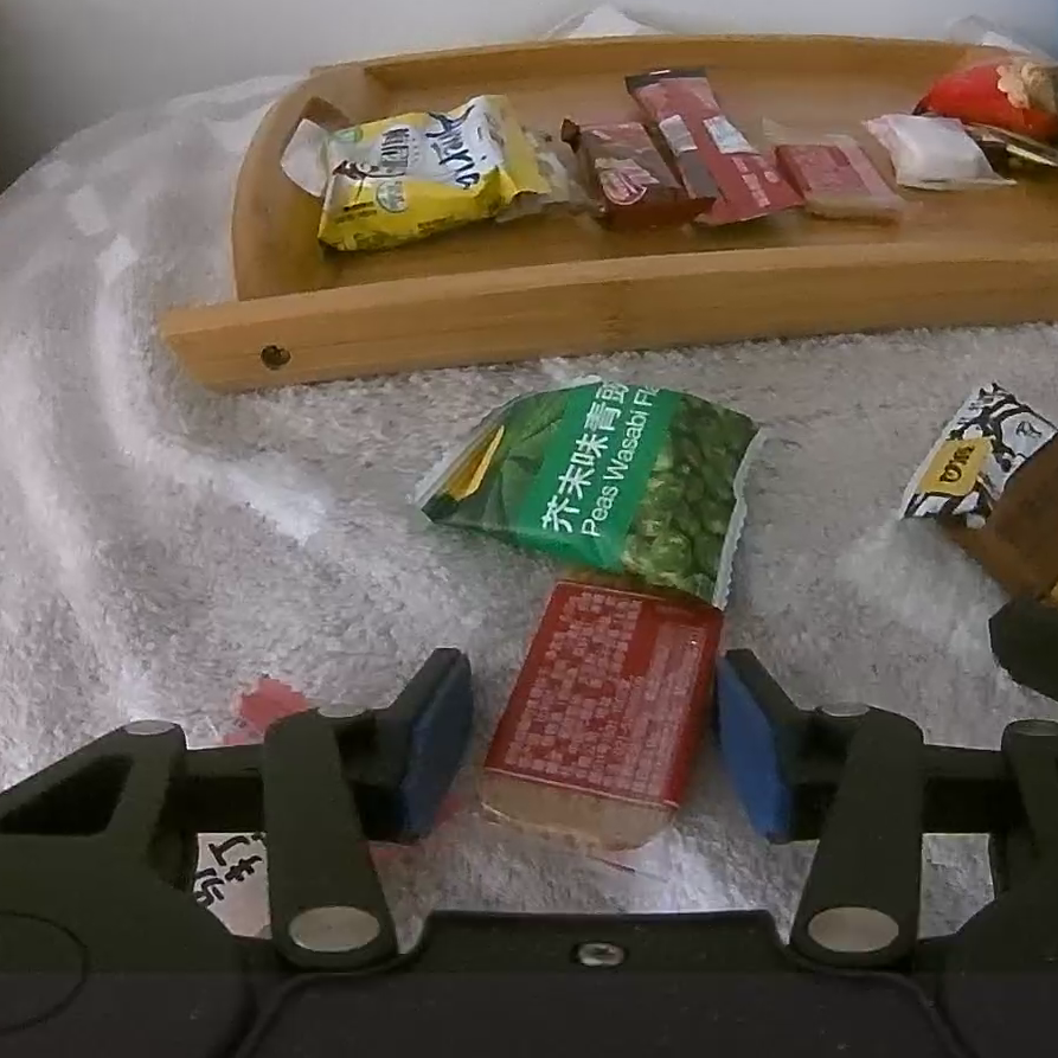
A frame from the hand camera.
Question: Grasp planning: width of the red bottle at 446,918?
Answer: Can't see any red bottle

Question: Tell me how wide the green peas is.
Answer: About 0.042 m

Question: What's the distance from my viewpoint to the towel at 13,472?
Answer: About 0.221 m

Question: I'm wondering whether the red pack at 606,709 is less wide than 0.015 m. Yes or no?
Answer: No

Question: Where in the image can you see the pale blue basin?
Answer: Not in view

